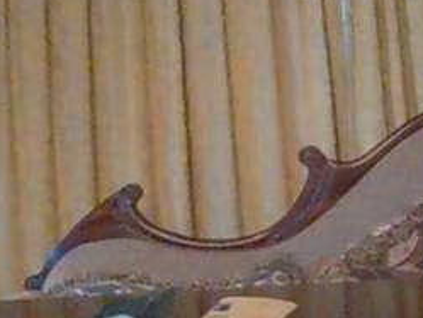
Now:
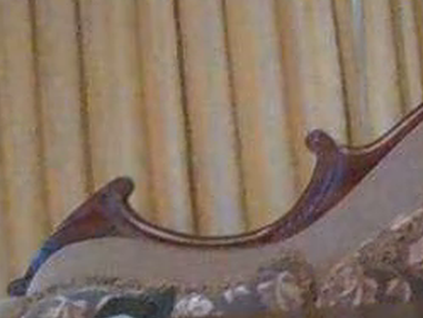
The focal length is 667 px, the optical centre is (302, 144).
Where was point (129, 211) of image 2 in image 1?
[138, 215]
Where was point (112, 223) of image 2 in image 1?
[123, 225]
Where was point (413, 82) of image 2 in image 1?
[397, 104]
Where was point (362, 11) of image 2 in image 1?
[352, 38]
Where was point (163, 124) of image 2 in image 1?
[167, 137]
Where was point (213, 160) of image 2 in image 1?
[212, 171]
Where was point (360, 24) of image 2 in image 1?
[350, 50]
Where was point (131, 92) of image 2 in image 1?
[138, 107]
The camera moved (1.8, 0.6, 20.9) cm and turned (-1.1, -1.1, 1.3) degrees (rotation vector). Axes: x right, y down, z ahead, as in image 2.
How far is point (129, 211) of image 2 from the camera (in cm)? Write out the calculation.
In image 1: (138, 215)
Lens distortion: small
Corrected for the turn = (138, 215) rotated by (1.1, 1.1, -1.3) degrees = (153, 205)
Disparity in x = 153 - 129 = 24 px
Pixels from centre = 153 - 302 = -149 px
Depth = (focal length * move right - pixels from centre * move ahead) / disparity = (667 * 1.8 - (-149) * 20.9) / 24 = (1200.6 - (-3114.1)) / 24 = 4314.7 / 24 = 179.8 cm
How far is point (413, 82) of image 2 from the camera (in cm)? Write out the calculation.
In image 1: (397, 104)
Lens distortion: small
Corrected for the turn = (397, 104) rotated by (1.1, 1.1, -1.3) degrees = (409, 89)
Disparity in y = 89 - 82 = 7 px, too small to triangulate
Estimated depth ~ 226.2 cm
